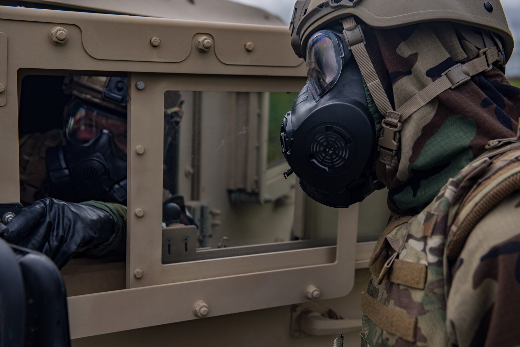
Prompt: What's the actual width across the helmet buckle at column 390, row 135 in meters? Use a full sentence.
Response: Width-wise, the helmet buckle at column 390, row 135 comes in at 0.027 m.

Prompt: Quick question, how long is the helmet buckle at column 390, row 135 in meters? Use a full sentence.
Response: The physical length of the helmet buckle at column 390, row 135 comes to roughly 0.051 m.

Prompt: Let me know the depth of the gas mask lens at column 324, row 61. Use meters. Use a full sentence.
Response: The distance between the lens and the gas mask lens at column 324, row 61 is 1.099 m.

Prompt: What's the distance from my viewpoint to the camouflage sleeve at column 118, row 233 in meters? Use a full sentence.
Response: The photo places the camouflage sleeve at column 118, row 233 at a depth of 1.391 m.

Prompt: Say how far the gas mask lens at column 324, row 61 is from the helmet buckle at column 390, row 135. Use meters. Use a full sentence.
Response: The estimated distance from the helmet buckle at column 390, row 135 to the gas mask lens at column 324, row 61 is 0.151 m.

